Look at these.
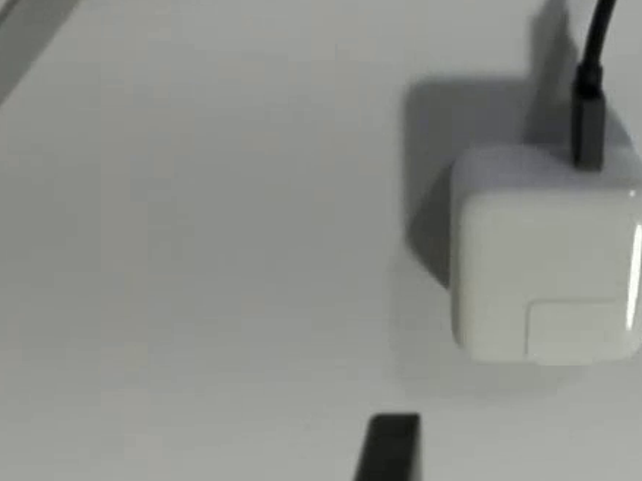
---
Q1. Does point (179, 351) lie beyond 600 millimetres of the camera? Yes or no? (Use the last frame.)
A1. No.

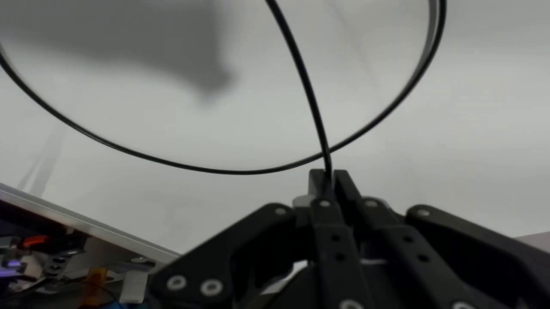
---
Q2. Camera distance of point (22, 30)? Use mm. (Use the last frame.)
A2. 181 millimetres.

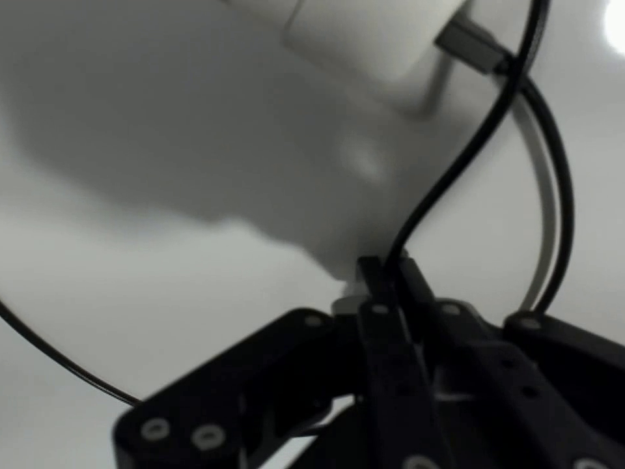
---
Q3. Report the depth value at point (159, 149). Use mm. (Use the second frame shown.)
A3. 277 millimetres.

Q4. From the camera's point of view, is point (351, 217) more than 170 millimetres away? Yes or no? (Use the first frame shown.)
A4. Yes.

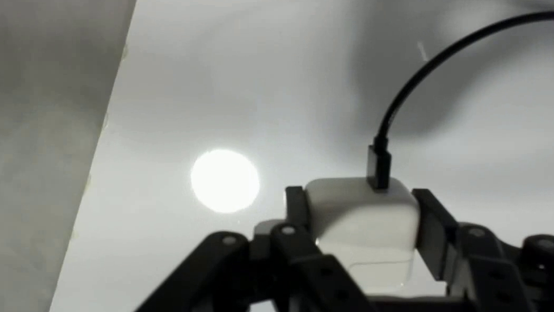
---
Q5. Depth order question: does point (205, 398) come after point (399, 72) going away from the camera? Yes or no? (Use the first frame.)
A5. Yes.

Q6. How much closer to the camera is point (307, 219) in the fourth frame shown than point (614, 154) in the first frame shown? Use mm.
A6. 105 millimetres.

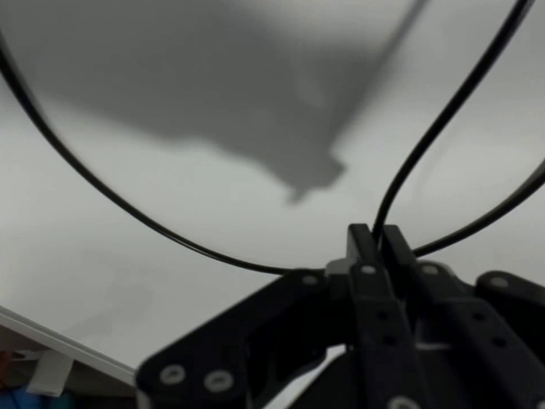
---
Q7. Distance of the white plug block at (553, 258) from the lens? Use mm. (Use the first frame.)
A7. 232 millimetres.

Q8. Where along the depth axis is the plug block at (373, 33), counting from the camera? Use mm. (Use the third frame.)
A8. 96 millimetres.

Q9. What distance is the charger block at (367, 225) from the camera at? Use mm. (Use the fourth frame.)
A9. 153 millimetres.

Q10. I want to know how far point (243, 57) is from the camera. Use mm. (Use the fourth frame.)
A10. 229 millimetres.

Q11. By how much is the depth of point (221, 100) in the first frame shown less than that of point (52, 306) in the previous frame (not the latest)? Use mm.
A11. 80 millimetres.

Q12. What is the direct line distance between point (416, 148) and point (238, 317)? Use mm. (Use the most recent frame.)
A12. 111 millimetres.

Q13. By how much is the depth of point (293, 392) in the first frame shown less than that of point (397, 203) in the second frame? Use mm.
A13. 109 millimetres.

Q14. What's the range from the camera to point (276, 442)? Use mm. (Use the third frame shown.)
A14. 109 millimetres.

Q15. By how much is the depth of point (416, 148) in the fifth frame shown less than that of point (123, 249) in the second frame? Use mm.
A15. 295 millimetres.

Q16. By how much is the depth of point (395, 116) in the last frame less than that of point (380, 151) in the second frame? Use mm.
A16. 140 millimetres.

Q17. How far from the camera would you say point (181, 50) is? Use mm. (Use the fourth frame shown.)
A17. 234 millimetres.

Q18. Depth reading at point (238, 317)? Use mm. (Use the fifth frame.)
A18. 103 millimetres.

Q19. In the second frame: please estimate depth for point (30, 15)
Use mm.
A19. 175 millimetres.

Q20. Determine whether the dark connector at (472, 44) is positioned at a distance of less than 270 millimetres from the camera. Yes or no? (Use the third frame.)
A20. Yes.

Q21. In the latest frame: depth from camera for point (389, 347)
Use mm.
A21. 85 millimetres.

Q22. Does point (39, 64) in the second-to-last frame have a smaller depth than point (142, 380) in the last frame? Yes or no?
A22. No.

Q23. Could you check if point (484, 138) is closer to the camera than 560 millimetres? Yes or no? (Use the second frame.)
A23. Yes.

